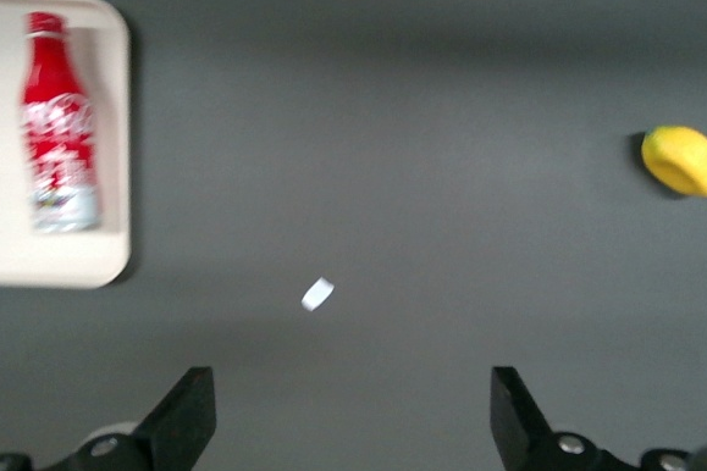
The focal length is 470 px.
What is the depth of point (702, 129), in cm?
47.3
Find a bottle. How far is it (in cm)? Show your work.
Pixel: (58, 116)
Opposite edges: (50, 14), (64, 230)
Size in pixels = sqrt((64 - 50)^2 + (230 - 14)^2) = 216 px
Physical size: about 19.2 cm
Distance from the camera = focal length * physical size / size in pixels = 470 * 19.2 / 216 = 41.8 cm
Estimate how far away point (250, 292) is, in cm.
46.3
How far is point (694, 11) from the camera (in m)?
0.464
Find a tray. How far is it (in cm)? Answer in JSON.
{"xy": [22, 256], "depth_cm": 44.9}
